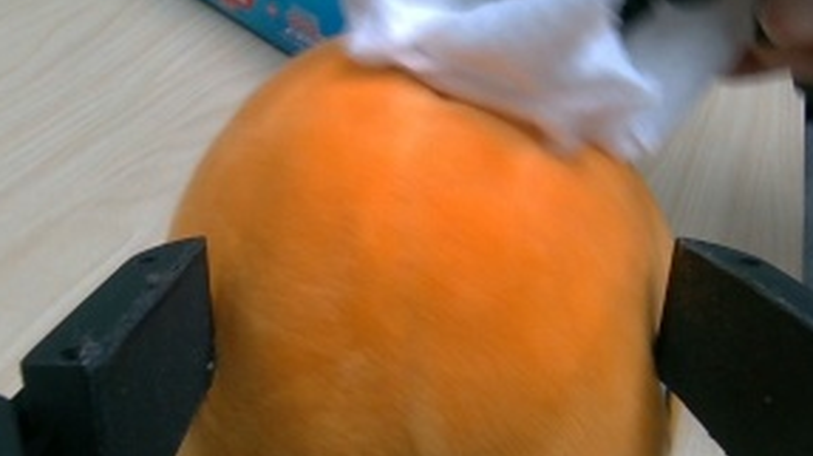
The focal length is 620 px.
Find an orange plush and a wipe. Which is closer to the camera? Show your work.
Orange plush: pixel (429, 429), depth: about 8.0 cm
Wipe: pixel (525, 49), depth: about 10.0 cm
Comparison: 8.0 < 10.0
Closer to the camera: orange plush
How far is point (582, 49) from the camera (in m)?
0.099
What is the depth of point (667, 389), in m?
0.095
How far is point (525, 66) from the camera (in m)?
0.101
